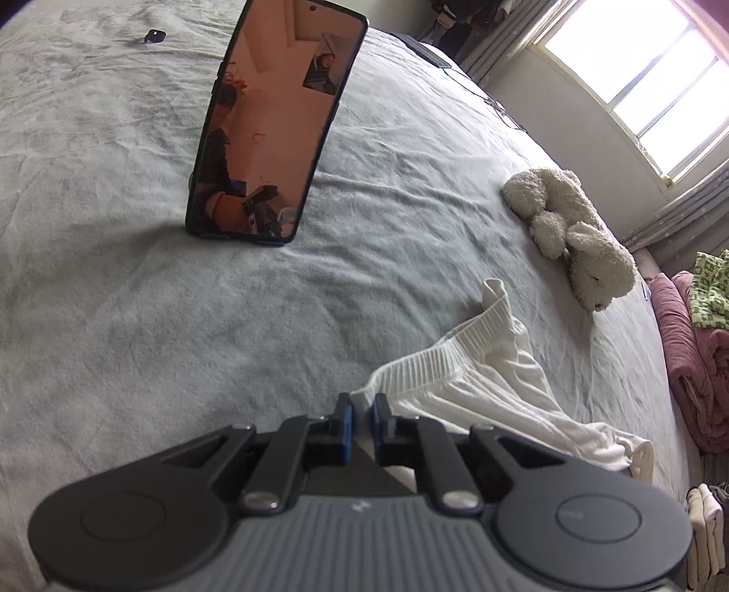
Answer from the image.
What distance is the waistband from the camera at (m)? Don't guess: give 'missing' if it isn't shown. around 0.210 m
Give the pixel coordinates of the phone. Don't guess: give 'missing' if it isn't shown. (273, 122)
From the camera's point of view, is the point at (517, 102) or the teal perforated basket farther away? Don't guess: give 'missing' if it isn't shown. missing
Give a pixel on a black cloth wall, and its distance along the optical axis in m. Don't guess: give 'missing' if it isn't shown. missing
